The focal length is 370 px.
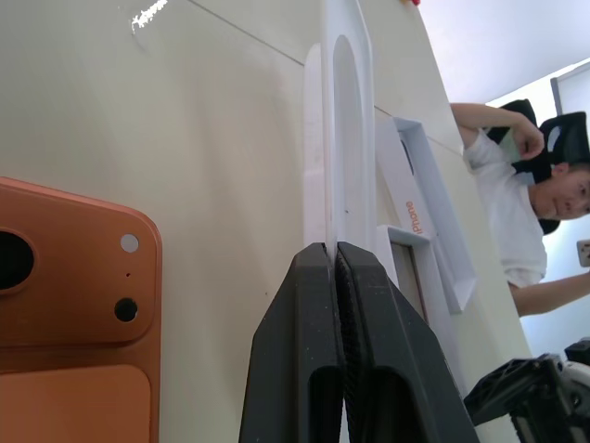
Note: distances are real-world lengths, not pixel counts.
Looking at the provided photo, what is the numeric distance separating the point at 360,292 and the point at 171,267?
88 millimetres

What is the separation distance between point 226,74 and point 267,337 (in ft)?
0.559

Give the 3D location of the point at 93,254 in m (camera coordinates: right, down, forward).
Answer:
(-0.058, 0.010, 0.105)

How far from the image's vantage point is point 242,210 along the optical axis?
6.93 inches

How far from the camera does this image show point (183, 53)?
177 mm

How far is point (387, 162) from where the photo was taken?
333mm

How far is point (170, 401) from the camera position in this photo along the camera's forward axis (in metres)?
0.120

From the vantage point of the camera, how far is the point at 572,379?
24.3cm

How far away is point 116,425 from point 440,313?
0.282 meters

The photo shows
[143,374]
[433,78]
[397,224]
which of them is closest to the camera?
[143,374]

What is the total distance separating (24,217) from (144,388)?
58 mm

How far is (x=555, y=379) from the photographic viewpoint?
0.754 feet

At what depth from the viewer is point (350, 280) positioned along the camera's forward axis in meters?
0.076

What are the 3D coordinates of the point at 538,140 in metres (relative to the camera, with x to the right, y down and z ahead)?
(0.741, -0.246, 1.097)

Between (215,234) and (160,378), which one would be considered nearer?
(160,378)

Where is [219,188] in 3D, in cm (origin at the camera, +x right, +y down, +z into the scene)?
(-3.5, -1.5, 16.9)

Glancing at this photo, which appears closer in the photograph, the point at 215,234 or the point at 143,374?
the point at 143,374

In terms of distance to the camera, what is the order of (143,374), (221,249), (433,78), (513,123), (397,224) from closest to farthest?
1. (143,374)
2. (221,249)
3. (397,224)
4. (433,78)
5. (513,123)

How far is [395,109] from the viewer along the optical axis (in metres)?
0.421

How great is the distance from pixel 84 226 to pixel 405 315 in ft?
0.298

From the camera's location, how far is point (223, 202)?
0.168 meters

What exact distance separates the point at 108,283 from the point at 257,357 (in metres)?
0.065

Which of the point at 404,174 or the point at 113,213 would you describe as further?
the point at 404,174
